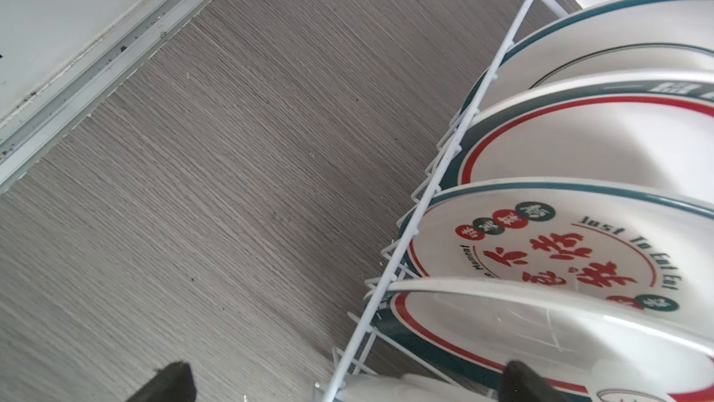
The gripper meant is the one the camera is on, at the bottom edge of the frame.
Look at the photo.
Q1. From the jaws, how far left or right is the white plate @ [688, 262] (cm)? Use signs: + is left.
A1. -14.6

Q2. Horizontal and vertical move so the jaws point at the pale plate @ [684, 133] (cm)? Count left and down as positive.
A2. (-15.4, -4.9)

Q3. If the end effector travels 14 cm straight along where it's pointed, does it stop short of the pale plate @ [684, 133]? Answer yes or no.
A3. No

